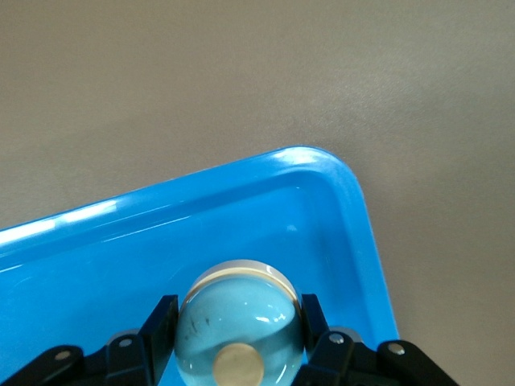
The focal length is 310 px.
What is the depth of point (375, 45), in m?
0.199
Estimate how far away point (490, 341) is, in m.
0.218
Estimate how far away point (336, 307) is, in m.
0.208
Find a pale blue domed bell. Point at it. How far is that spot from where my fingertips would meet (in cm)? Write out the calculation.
Where the fingertips would meet: at (238, 307), depth ≈ 16.4 cm
Pale blue domed bell: at (239, 318), depth ≈ 12.6 cm
Ahead = object depth - fingertip depth = 12.6 - 16.4 = -3.8 cm
Right of the fingertips ≈ 0.3 cm
Down from the fingertips ≈ -1.0 cm
Total distance = sqrt(ahead^2 + right^2 + down^2) = sqrt((-3.8)^2 + 0.3^2 + (-1.0)^2) = 3.9 cm
